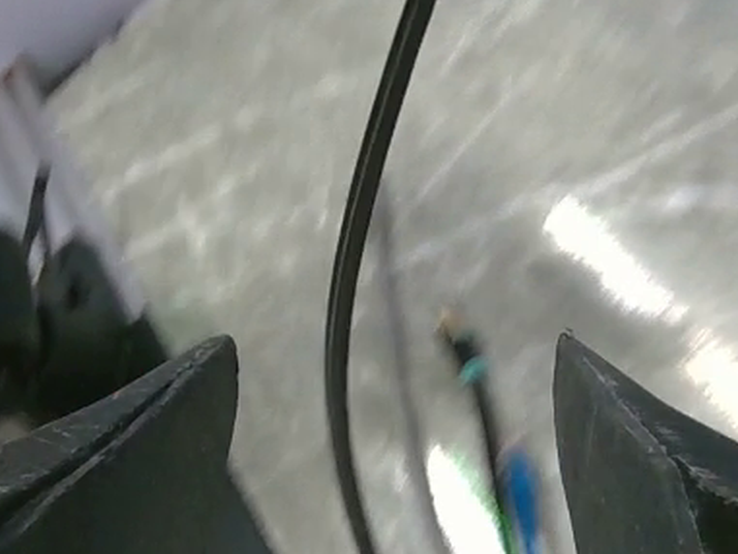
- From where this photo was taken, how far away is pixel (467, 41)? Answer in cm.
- Roughly 43.9 centimetres from the viewpoint.
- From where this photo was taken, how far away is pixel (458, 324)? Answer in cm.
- Roughly 38.2 centimetres from the viewpoint.
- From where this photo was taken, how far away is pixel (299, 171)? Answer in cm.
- Roughly 46.0 centimetres from the viewpoint.
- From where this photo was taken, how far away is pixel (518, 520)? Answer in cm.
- Roughly 33.5 centimetres from the viewpoint.
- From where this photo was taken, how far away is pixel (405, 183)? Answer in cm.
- Roughly 42.4 centimetres from the viewpoint.
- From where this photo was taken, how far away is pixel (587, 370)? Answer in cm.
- Roughly 12.0 centimetres from the viewpoint.
